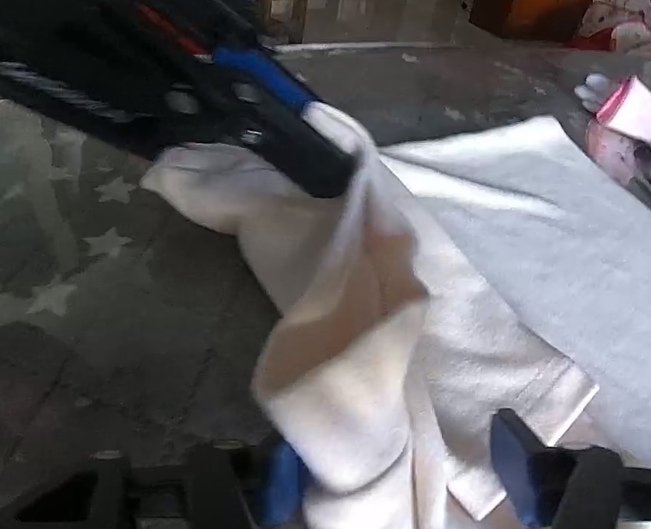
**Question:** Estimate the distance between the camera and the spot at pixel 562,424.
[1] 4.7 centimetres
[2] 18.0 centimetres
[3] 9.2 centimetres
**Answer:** 2

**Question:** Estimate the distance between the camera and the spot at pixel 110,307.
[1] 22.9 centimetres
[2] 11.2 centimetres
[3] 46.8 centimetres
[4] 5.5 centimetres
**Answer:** 1

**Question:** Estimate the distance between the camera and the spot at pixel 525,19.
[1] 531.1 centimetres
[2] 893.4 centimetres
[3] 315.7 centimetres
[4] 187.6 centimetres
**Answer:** 3

